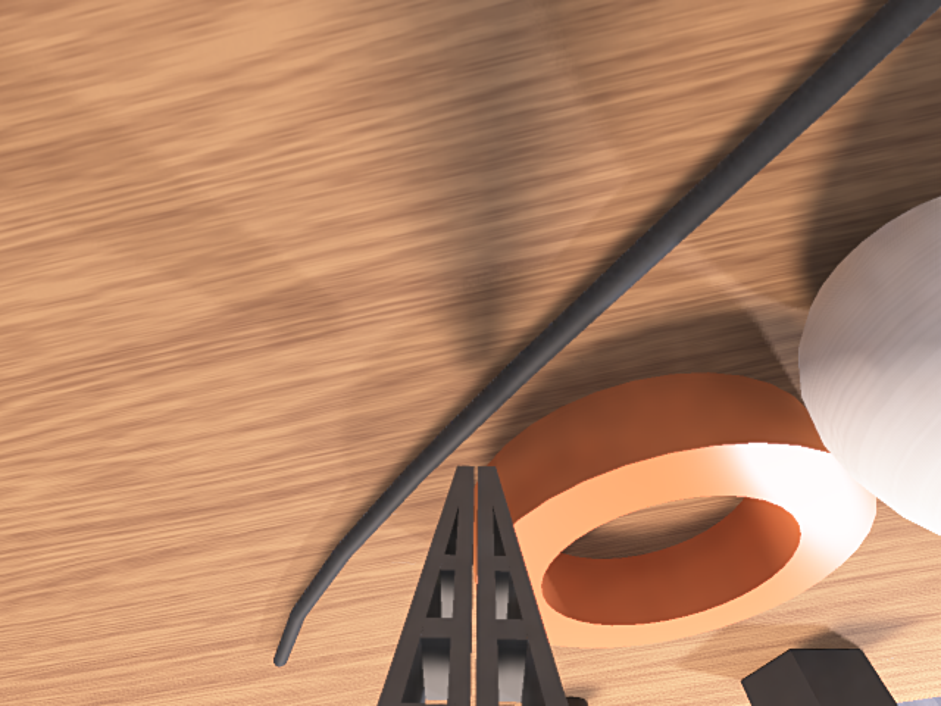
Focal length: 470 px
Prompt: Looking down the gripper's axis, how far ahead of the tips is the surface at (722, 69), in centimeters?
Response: 1.3 centimeters

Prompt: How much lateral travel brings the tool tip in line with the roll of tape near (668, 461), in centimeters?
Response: Right 4.3 centimeters

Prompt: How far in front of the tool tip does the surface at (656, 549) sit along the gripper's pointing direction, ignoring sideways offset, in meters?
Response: 0.042 meters

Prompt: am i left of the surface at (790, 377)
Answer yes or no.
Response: Yes

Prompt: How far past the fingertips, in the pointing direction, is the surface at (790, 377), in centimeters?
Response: 2.9 centimeters

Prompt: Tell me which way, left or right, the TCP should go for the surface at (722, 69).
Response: Right

